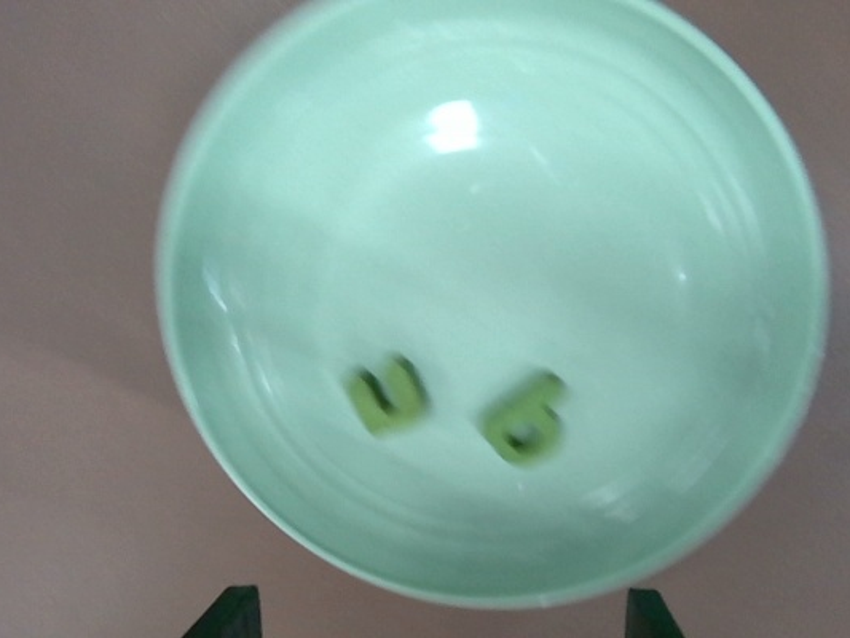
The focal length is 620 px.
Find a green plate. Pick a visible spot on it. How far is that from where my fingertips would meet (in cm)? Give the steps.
Where the fingertips would meet: pixel (443, 623), depth ≈ 16.4 cm
Green plate: pixel (499, 195), depth ≈ 19.2 cm
Ahead = object depth - fingertip depth = 19.2 - 16.4 = 2.8 cm
Right of the fingertips ≈ 1.6 cm
Down from the fingertips ≈ -12.3 cm
Total distance = √(ahead² + right² + down²) = √(2.8² + 1.6² + (-12.3)²) = 12.7 cm
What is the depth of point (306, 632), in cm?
27.1
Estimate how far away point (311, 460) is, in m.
0.225
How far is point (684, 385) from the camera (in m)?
0.210
